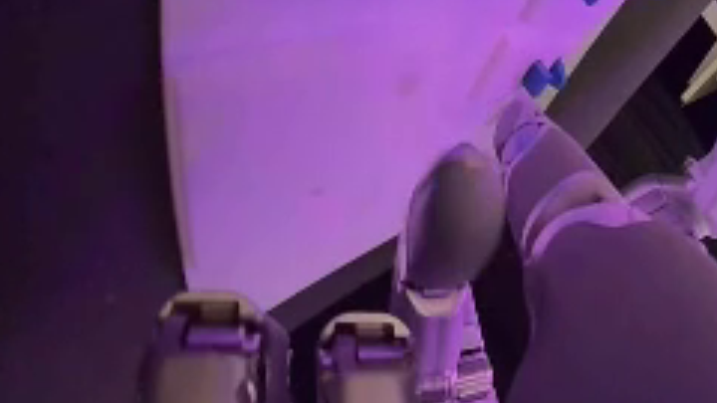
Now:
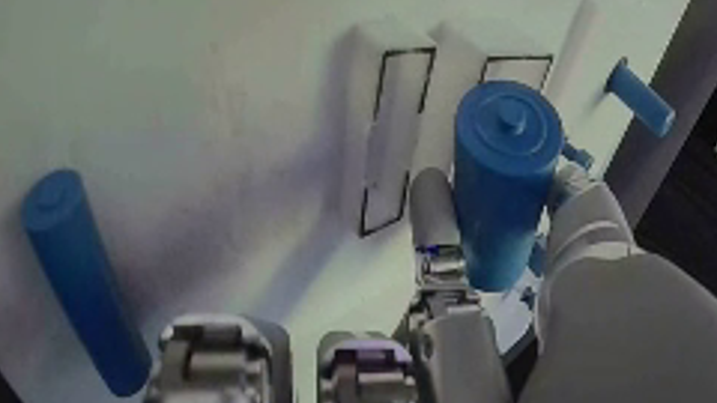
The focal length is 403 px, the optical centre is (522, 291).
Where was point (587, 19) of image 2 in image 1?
out of view
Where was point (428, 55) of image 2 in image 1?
out of view
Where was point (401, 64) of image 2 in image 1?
out of view
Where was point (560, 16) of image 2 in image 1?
out of view
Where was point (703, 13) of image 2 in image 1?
out of view
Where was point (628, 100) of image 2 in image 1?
out of view
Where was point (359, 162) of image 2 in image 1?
out of view
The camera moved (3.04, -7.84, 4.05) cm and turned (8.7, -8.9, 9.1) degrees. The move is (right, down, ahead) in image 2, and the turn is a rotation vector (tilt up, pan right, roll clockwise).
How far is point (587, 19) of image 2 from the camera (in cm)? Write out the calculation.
Same point in image 1: out of view, so can't triangulate
Depth ~ 17.6 cm
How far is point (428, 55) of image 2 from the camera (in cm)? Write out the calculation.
Same point in image 1: out of view, so can't triangulate
Depth ~ 10.4 cm
